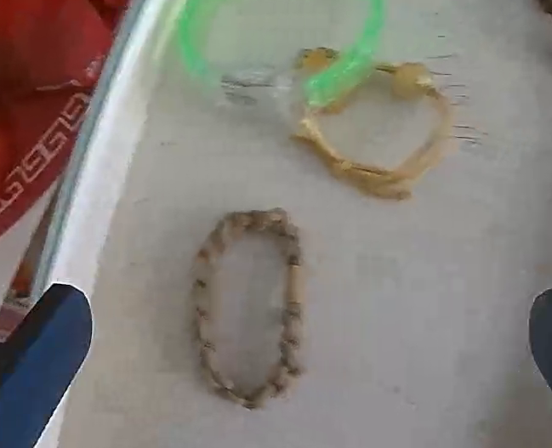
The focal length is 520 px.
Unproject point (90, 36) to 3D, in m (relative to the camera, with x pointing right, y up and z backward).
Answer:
(-0.149, 0.143, -0.377)

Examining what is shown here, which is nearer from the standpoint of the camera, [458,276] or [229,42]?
[458,276]

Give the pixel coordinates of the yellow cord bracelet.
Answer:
[379,135]

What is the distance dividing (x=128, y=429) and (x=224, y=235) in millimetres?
81

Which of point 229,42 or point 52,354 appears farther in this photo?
point 229,42

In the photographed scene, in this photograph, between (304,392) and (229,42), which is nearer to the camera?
(304,392)

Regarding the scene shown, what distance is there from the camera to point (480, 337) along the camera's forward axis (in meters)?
0.165

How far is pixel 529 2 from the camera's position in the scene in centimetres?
17.9

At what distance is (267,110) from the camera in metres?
0.179

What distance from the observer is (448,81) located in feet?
0.589

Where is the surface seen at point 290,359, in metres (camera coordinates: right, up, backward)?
(0.004, -0.045, -0.171)

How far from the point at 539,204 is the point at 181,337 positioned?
0.133m

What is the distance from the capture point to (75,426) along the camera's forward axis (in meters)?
0.179

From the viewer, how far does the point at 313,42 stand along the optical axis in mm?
188

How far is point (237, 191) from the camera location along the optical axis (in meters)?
0.183

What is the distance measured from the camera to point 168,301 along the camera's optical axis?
18.1 centimetres

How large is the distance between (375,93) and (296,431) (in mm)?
121

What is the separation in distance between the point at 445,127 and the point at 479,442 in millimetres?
112
